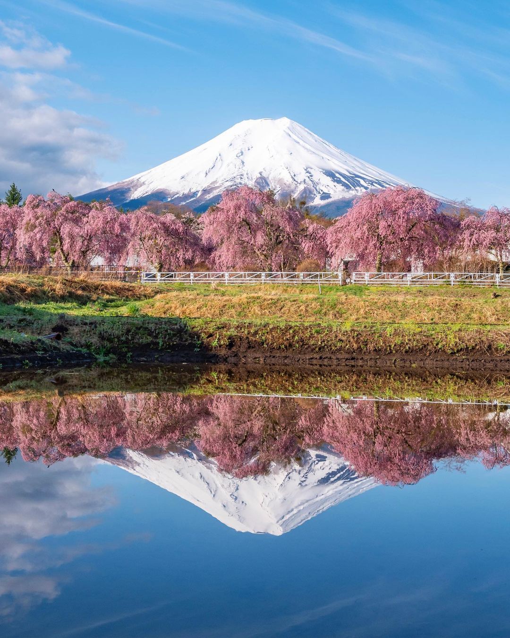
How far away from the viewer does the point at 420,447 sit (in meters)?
9.14

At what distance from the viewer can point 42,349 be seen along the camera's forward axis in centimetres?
1873

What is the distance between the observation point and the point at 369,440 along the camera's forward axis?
9.47m

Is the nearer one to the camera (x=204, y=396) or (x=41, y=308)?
(x=204, y=396)

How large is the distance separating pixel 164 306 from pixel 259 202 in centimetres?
2175

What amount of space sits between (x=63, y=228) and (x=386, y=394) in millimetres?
38413

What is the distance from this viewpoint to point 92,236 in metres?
48.9

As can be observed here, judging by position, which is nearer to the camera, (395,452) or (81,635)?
(81,635)

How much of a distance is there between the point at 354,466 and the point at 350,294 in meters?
22.7

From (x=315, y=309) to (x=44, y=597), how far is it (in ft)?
70.4

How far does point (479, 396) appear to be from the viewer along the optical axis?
14.2m

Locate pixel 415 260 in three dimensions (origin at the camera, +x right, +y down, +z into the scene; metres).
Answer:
(10.46, -3.82, 43.66)

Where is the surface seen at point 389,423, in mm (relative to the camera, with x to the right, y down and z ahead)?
(2139, 1658, 10688)

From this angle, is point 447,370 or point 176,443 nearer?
point 176,443

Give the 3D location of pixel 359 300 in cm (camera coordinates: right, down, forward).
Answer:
(419, -73, 2698)

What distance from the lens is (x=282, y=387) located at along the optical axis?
49.2 ft

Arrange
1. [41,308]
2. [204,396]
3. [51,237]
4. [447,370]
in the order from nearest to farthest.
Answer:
[204,396], [447,370], [41,308], [51,237]

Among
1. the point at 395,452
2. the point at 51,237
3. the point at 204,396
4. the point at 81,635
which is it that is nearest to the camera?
the point at 81,635

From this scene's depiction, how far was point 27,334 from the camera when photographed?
63.2 ft

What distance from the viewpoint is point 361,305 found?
86.3ft

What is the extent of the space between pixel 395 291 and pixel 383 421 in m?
21.6

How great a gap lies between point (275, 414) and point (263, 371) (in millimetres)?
6505

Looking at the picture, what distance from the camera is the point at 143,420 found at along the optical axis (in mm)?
10641
